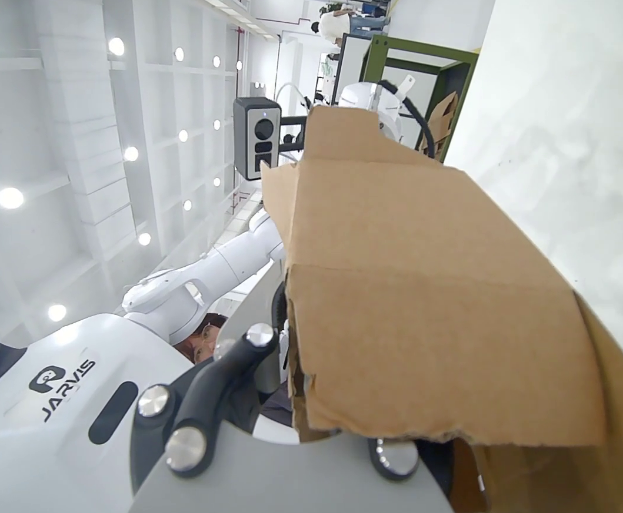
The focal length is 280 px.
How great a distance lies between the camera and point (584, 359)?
0.209 ft

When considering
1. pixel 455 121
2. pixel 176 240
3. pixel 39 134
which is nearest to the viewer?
pixel 455 121

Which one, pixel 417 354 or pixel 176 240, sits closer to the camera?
pixel 417 354

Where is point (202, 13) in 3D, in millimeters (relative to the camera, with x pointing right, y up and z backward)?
(-2201, 4892, -5275)

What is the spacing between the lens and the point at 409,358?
6.2 centimetres

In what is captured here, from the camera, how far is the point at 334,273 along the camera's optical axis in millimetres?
74

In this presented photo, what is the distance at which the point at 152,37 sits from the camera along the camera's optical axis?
172.69 inches

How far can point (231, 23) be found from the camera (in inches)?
244.85

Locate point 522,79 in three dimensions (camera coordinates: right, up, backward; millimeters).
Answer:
(288, 243, -366)

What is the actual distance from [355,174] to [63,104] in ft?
15.974

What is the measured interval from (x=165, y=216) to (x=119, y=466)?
5.837 meters

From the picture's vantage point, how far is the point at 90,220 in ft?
12.876

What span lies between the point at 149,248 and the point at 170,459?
5.860m

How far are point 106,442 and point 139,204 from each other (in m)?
5.489

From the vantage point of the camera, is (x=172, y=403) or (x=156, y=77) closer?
(x=172, y=403)

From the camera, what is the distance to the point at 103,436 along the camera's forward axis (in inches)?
10.71

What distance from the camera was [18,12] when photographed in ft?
8.747

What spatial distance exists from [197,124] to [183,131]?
529mm

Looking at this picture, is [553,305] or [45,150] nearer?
[553,305]

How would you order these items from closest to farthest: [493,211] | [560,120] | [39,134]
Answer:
[493,211]
[560,120]
[39,134]

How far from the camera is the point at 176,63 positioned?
501.3 cm

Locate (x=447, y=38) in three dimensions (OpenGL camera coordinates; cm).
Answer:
(102.7, 165.5, -204.2)

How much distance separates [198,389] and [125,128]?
5.614m
